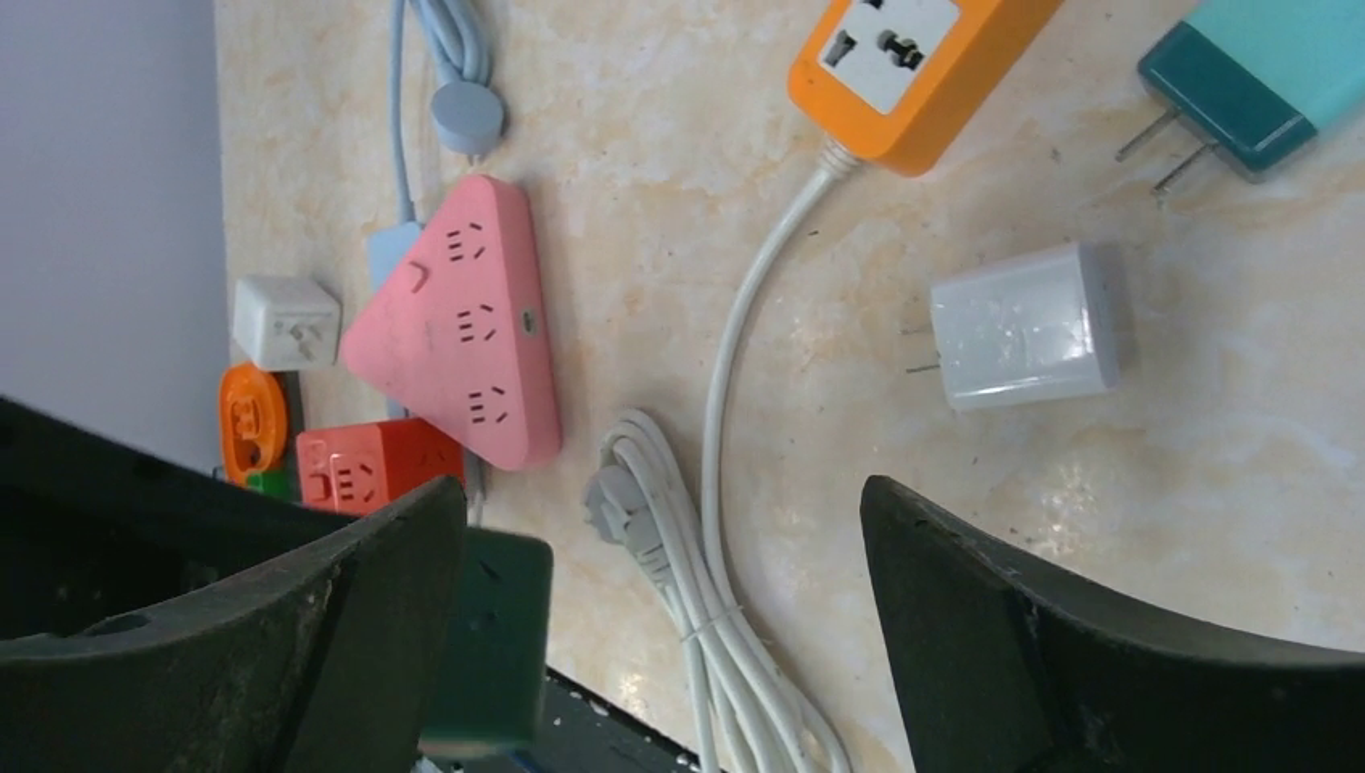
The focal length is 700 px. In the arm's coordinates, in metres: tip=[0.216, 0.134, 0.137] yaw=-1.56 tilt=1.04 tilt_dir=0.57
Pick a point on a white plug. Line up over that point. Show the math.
White plug: at (1021, 313)
Going straight down, the gripper lands at: (909, 438)
Error right in the picture ≈ 0.043 m
Error up in the picture ≈ 0.042 m
Picture right, in the arm's axes = (cos(yaw), sin(yaw)) = (cos(-1.56), sin(-1.56)) = (0.011, -1.000)
Picture up, in the arm's axes = (-sin(yaw), cos(yaw)) = (1.000, 0.011)
Move = error right * picture right + error up * picture up = 0.043 * (0.011, -1.000) + 0.042 * (1.000, 0.011) = (0.042, -0.043) m
Target = tip + move = (0.216, 0.134) + (0.042, -0.043) = (0.258, 0.091) m
Distance to move = sqrt(0.042^2 + (-0.043)^2) = 0.060 m
Already lined up (within 0.02 m)? 0.060 >= 0.02, so no
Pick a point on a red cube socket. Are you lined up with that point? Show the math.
Red cube socket: at (372, 459)
Going straight down, the gripper lands at: (909, 438)
Error right in the picture ≈ -0.241 m
Error up in the picture ≈ -0.023 m
Picture right, in the arm's axes = (cos(yaw), sin(yaw)) = (cos(-1.56), sin(-1.56)) = (0.011, -1.000)
Picture up, in the arm's axes = (-sin(yaw), cos(yaw)) = (1.000, 0.011)
Move = error right * picture right + error up * picture up = -0.241 * (0.011, -1.000) + (-0.023) * (1.000, 0.011) = (-0.026, 0.241) m
Target = tip + move = (0.216, 0.134) + (-0.026, 0.241) = (0.190, 0.375) m
Distance to move = sqrt((-0.026)^2 + 0.241^2) = 0.242 m
Lined up (within 0.02 m)? 0.242 >= 0.02, so no
